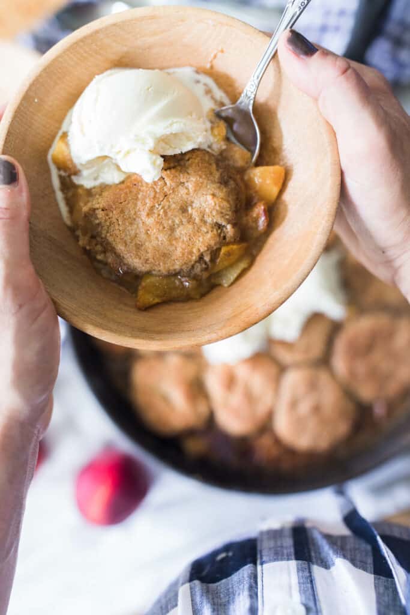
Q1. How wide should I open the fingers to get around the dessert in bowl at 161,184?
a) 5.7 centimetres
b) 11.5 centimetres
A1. b

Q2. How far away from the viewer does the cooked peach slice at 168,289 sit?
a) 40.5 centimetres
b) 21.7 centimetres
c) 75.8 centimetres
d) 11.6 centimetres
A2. a

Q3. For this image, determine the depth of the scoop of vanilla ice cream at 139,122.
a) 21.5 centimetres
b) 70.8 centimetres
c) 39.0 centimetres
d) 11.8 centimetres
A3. c

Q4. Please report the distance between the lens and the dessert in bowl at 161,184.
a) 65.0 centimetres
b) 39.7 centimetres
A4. b

